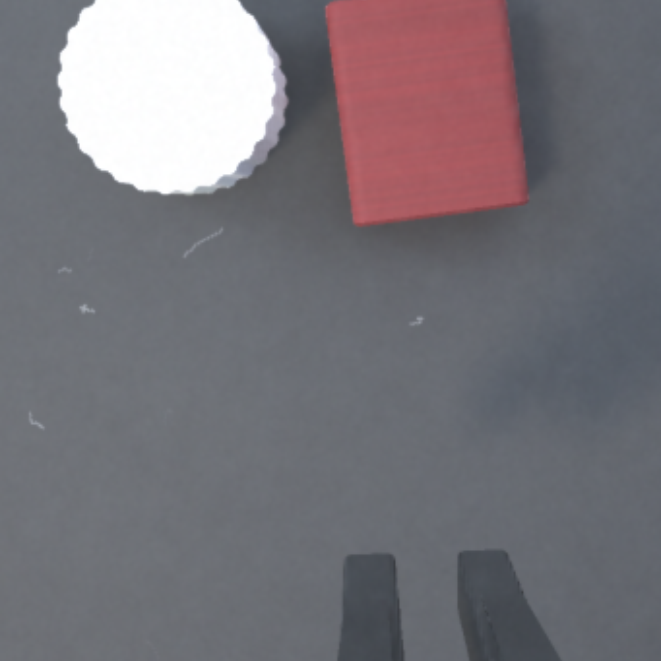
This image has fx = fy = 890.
From the fingertips, the distance to the cap comes to 10.9 cm.
The lateral correction needed for the spot at (144, 598) is to the left.
Distance from the fingertips to the charger: 9.8 cm.
You point straight at the spot at (481, 97) after moving 1.3 cm to the right and 9.2 cm up.
The forward offset of the spot at (171, 307) from the gripper's fingertips along the gripper's axis is 4.7 cm.
Centering the tool tip on the spot at (171, 307) calls for a sideways translation of 5.6 cm to the left.
